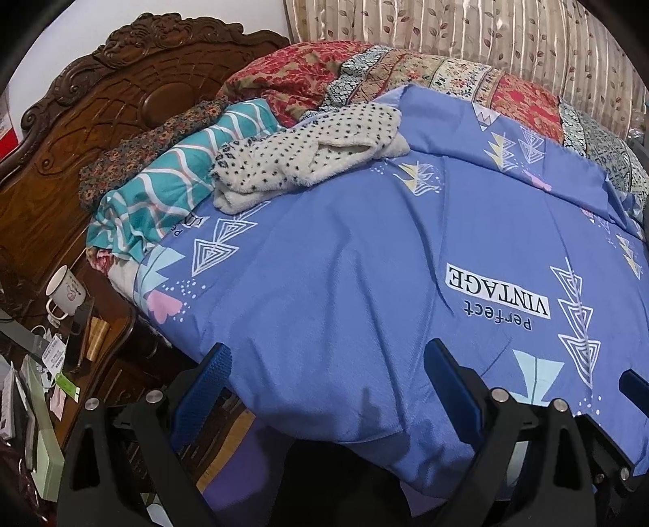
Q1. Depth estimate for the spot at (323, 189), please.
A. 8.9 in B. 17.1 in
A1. B.

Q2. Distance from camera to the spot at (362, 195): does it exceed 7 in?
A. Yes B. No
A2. A.

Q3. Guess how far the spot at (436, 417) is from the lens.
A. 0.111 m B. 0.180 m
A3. B.

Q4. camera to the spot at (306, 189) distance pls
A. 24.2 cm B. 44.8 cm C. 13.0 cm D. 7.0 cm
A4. B.

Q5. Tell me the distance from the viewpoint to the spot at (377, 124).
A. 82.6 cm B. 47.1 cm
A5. B.

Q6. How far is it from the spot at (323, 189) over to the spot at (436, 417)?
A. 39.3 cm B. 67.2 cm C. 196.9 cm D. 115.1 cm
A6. A.

